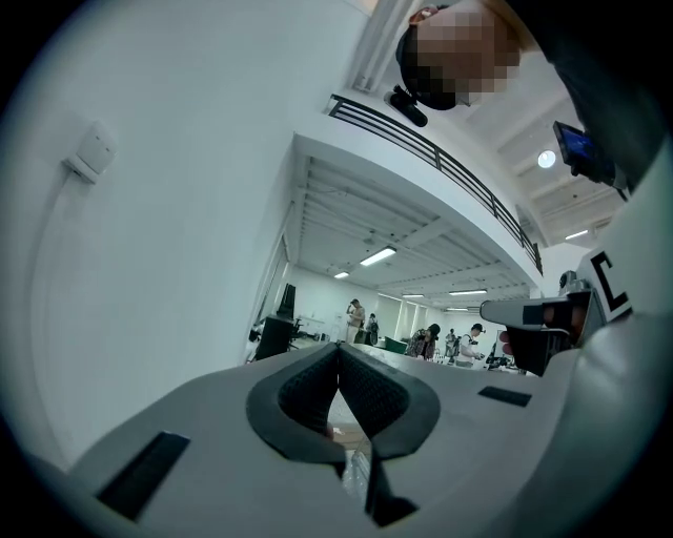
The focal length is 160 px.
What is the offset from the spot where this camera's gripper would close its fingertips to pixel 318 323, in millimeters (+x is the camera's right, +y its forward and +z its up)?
(-561, 5458, -2002)

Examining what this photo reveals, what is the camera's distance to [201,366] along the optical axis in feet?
2.333

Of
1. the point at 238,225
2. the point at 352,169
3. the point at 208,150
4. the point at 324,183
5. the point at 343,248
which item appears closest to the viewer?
the point at 208,150

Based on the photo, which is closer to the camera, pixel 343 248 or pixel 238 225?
pixel 238 225

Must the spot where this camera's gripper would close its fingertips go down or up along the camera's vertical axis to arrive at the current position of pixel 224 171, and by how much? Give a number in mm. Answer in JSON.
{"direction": "up", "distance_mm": 457}

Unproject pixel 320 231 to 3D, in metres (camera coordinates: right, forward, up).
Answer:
(-0.279, 3.316, 0.750)

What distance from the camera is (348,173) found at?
1.676 m

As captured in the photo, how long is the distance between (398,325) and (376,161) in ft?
20.131

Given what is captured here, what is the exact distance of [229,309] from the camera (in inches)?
41.82

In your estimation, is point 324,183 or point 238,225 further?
point 324,183

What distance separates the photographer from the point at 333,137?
1.150 metres

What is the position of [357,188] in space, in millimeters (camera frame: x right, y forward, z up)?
(299, 1871, 990)

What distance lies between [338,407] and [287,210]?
2862 millimetres

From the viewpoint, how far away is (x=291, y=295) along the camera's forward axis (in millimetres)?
5237

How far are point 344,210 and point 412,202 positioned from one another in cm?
102.4

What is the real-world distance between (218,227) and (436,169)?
6.775ft

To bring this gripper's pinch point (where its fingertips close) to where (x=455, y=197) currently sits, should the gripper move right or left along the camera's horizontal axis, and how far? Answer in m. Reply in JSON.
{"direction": "right", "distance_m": 1.340}

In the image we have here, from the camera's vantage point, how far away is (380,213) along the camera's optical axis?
223.3cm

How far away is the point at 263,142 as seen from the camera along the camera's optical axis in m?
0.721

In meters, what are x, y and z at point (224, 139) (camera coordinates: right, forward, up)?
(-0.416, 0.436, 0.490)

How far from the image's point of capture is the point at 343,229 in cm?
298.1

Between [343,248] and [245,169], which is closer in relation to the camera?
[245,169]

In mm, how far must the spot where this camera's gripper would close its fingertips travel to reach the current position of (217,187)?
756

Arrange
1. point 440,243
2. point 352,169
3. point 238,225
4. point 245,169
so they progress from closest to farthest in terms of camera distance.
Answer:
point 245,169 → point 238,225 → point 352,169 → point 440,243

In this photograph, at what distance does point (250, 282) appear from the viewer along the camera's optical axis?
4.808ft

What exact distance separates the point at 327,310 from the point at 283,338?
3.731 metres

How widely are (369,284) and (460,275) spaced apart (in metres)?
3.279
